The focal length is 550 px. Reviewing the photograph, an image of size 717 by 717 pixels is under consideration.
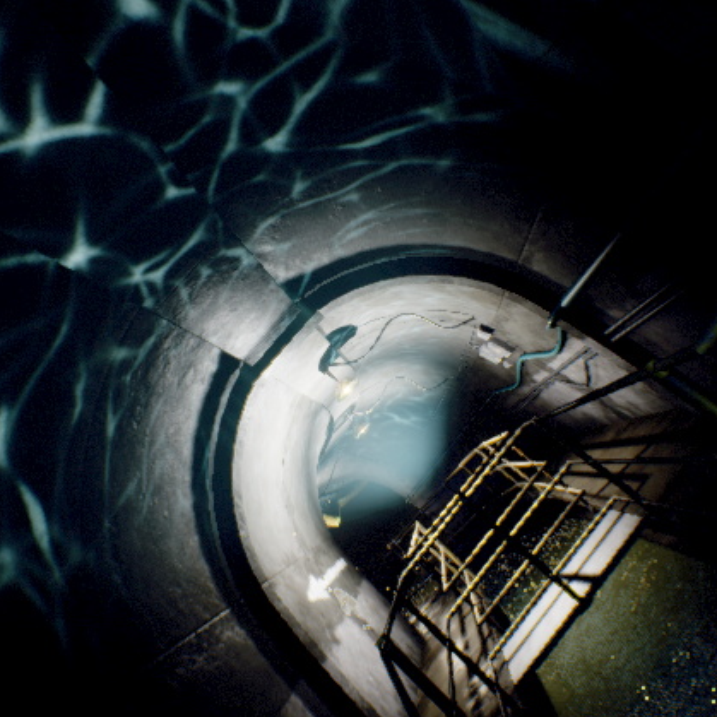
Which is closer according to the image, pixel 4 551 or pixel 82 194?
pixel 82 194

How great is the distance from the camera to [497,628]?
256 inches

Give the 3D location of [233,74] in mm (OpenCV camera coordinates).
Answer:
(-667, -1523, 2831)

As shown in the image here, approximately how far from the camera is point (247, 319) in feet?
16.6

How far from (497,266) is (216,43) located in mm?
3928

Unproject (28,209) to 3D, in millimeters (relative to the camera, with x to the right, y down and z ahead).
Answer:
(-1536, -695, 2477)

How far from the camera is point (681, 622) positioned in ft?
17.5

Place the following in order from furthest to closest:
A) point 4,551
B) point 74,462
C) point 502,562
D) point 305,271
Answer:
point 502,562 → point 305,271 → point 74,462 → point 4,551

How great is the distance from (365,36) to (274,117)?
727 mm

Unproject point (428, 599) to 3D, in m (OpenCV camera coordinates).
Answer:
(1.48, 5.05, 11.90)

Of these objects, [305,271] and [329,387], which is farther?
[329,387]

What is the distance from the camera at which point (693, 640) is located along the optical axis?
4993mm

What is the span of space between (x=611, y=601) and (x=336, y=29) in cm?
701

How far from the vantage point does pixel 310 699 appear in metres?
5.17

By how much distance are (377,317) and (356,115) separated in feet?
15.5

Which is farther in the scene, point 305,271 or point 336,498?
point 336,498

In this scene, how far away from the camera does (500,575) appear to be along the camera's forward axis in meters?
12.7

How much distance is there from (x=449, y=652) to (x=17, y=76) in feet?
14.0

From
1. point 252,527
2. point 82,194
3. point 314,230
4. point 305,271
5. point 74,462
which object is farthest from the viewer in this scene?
point 252,527

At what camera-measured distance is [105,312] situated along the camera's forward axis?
3527 millimetres

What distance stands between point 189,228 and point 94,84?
4.06ft

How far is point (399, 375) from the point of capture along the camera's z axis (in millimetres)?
12106

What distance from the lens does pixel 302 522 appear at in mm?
8926
